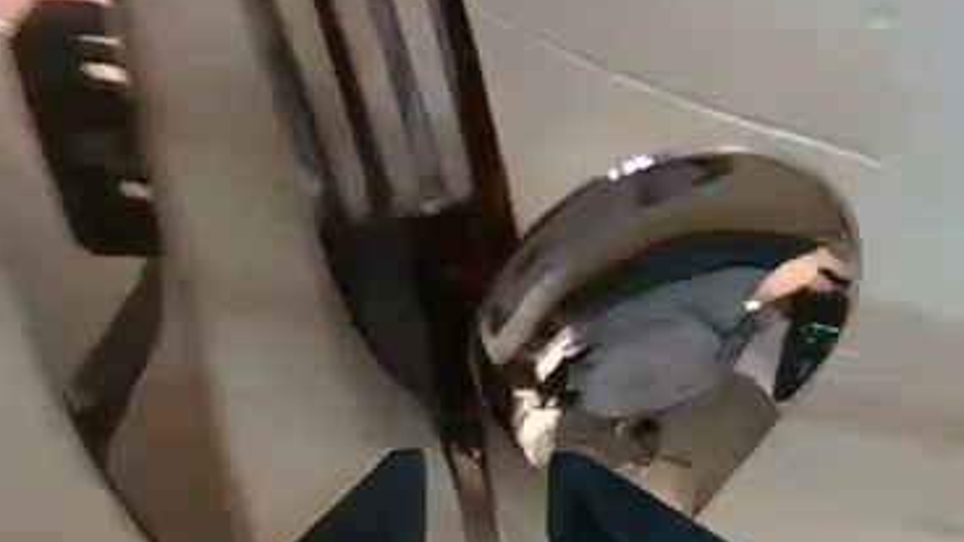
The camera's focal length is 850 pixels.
If the thin cutlery handle seen at (478, 517) and the knife seen at (72, 179) swapped places, which way would the knife seen at (72, 179) have to move across the image, left or right? Right.
In a NumPy image array indexed as img[row, col] with row 0 at the top, is the row index of the fork seen at (404, 281) smaller than that of the thin cutlery handle seen at (478, 517)? Yes.
Is the gripper's horizontal pixel coordinate smaller or larger than the knife seen at (72, 179)'s, when x is measured from the left edge of the camera image? Larger.
